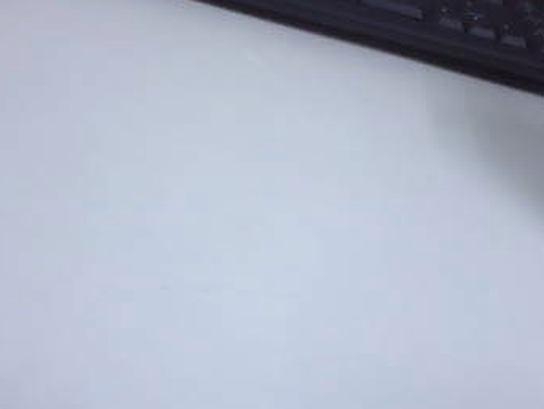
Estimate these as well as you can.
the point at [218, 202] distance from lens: 26.1 cm
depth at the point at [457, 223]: 29.3 cm
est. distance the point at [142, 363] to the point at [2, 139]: 10.3 cm
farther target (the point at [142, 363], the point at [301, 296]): the point at [301, 296]
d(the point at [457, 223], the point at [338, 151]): 5.9 cm
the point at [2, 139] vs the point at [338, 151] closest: the point at [2, 139]
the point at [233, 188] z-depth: 27.0 cm
